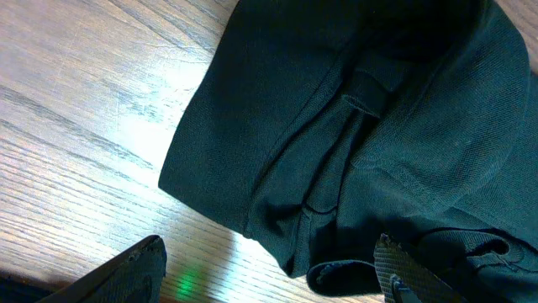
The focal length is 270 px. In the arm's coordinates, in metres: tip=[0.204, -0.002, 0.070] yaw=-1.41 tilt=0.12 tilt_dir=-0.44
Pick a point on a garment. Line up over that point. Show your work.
Garment: pixel (356, 135)
Spot straight below the gripper: (261, 165)
Error right in the picture ≈ 0.051 m
Error up in the picture ≈ 0.021 m
Picture right, in the arm's axes = (cos(yaw), sin(yaw)) = (cos(-1.41), sin(-1.41)) = (0.160, -0.987)
Picture up, in the arm's axes = (-sin(yaw), cos(yaw)) = (0.987, 0.160)
Move = error right × picture right + error up × picture up = 0.051 × (0.160, -0.987) + 0.021 × (0.987, 0.160) = (0.029, -0.047) m
Target = tip + move = (0.204, -0.002) + (0.029, -0.047) = (0.233, -0.049) m
Distance to move = √(0.029² + (-0.047)²) = 0.055 m
Lined up before moving (within 0.02 m)? 0.055 ≥ 0.02, so no
